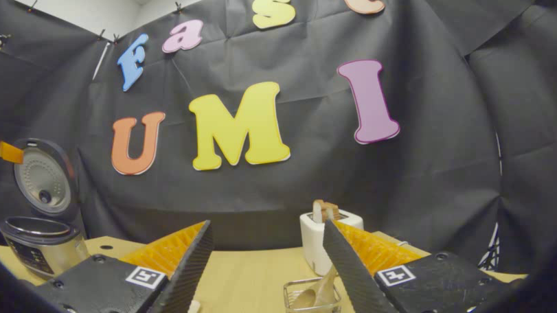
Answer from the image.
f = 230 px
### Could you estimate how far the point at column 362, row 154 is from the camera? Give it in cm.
67.1 cm.

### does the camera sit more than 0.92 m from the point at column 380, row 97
No.

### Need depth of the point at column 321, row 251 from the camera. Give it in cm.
45.2 cm.

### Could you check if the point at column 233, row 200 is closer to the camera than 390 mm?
No.

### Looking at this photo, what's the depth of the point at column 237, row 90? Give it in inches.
30.8 in.

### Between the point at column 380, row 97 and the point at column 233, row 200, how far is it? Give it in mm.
613 mm.

